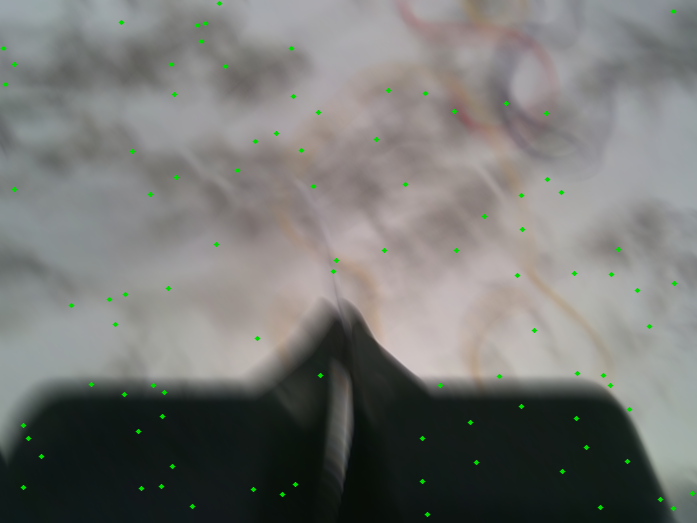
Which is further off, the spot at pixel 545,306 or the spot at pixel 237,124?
spot at pixel 545,306

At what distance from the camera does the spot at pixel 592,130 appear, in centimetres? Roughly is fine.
33

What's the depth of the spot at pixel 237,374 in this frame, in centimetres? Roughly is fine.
26

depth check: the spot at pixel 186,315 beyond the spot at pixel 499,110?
Nope

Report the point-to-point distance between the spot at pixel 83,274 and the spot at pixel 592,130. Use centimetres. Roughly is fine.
37

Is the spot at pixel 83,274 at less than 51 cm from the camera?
Yep

